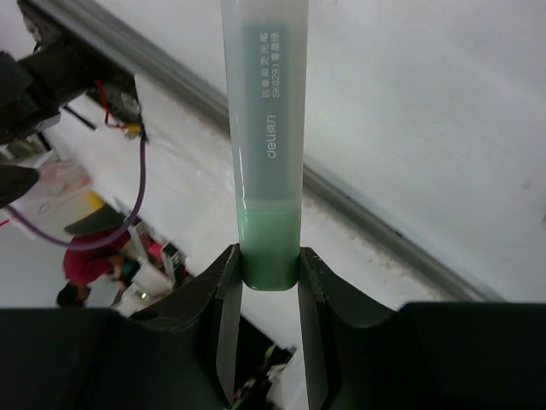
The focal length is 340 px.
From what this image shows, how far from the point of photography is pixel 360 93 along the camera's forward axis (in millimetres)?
213

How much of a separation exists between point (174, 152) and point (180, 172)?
0.140 ft

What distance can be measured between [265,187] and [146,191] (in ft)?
1.92

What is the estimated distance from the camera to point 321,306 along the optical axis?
78 mm

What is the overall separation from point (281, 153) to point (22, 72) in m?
0.38

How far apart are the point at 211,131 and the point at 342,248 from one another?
0.18m

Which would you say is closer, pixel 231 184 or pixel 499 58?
pixel 499 58

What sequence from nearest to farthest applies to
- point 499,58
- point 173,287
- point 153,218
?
1. point 499,58
2. point 153,218
3. point 173,287

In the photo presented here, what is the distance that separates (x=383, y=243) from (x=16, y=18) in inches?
22.32

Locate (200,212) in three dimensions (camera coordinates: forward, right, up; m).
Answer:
(0.535, -0.111, -0.014)

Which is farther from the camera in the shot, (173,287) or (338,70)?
(173,287)

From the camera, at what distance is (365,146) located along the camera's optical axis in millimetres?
240

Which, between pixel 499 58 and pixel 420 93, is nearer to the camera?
pixel 499 58

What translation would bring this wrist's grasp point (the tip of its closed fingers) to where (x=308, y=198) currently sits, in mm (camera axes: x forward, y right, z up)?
(178, 37, 26)

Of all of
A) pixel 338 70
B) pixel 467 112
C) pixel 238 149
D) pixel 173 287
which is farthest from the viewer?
pixel 173 287

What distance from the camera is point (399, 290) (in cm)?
33.4

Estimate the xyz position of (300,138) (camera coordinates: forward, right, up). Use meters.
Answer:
(0.107, 0.010, 0.021)

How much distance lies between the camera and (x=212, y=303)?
8.2cm

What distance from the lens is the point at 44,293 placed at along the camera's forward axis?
1.75 metres

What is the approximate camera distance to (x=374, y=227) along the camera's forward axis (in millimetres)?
316

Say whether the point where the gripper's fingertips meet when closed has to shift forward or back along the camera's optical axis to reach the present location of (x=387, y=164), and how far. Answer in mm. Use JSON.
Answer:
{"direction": "forward", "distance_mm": 89}

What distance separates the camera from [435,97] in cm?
18.5

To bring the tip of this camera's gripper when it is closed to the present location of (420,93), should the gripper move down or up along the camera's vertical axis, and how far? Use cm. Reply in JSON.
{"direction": "up", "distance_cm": 8.3}

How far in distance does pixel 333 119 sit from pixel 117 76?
279mm

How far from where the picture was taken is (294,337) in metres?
0.70

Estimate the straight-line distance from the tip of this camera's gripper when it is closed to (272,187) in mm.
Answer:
45

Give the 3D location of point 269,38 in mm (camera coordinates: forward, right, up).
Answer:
(91, 0, 45)
